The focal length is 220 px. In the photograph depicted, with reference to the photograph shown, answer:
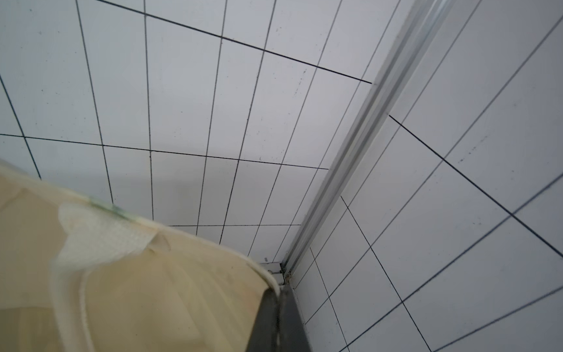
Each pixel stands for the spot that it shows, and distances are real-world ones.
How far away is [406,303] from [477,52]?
0.971 feet

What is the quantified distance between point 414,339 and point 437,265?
101mm

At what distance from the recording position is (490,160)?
22.3 cm

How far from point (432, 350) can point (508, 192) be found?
19.2 centimetres

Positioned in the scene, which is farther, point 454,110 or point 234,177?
point 234,177

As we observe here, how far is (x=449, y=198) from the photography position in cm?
25.6

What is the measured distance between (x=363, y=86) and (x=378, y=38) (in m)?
0.061

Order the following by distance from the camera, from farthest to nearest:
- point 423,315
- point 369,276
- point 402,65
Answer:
point 369,276
point 402,65
point 423,315

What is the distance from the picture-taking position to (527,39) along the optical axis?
0.204 meters

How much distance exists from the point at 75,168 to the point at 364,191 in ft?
1.446

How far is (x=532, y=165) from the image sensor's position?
7.69 inches

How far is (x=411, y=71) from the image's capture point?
1.013 feet

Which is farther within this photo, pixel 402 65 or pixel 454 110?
pixel 402 65

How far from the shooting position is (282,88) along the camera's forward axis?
0.310 m

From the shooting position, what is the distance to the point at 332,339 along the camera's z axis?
444 millimetres

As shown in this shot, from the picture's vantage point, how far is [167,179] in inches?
13.66

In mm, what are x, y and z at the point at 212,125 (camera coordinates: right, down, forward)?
(-100, -68, 314)

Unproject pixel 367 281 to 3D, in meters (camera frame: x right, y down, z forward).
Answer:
(0.142, 0.163, 0.365)

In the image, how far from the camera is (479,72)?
9.35 inches

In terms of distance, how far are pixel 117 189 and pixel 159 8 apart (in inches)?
9.78

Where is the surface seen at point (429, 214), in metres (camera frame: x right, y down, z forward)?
(0.186, 0.045, 0.277)

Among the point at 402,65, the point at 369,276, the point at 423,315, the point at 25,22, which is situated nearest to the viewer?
the point at 25,22

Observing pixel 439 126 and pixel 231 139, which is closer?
pixel 439 126
